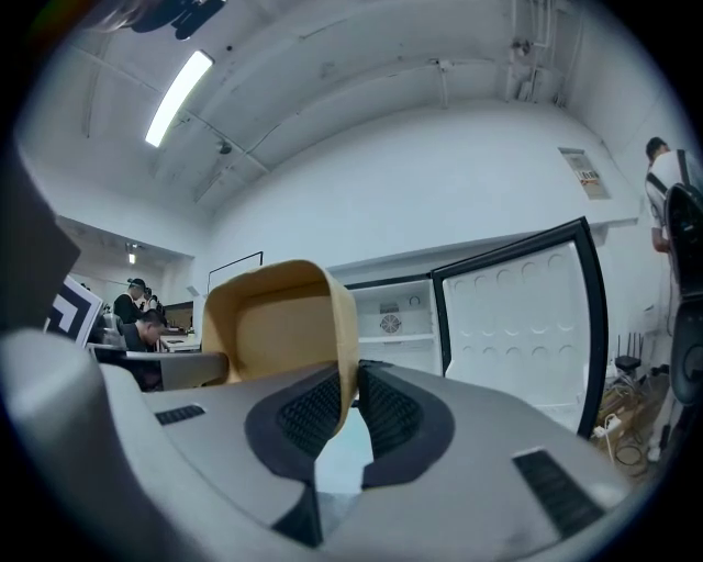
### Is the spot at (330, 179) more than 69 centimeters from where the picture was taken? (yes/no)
Yes.

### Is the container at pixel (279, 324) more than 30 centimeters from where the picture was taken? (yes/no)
No.

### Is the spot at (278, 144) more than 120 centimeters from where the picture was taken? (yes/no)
Yes.

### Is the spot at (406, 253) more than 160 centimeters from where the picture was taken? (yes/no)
No.

